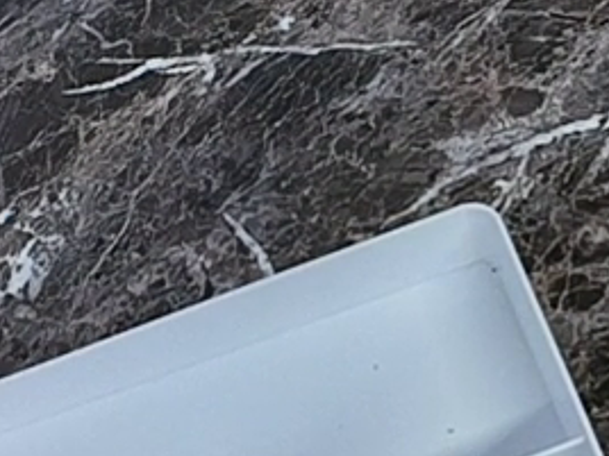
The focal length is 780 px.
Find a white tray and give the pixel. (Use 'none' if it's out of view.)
<187, 432>
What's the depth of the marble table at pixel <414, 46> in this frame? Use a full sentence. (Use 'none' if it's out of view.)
Along the camera's viewing axis, the marble table at pixel <414, 46> is 32.3 centimeters out.
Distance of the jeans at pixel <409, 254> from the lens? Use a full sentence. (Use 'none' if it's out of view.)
none
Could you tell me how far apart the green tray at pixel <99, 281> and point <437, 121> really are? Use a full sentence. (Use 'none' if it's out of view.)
none
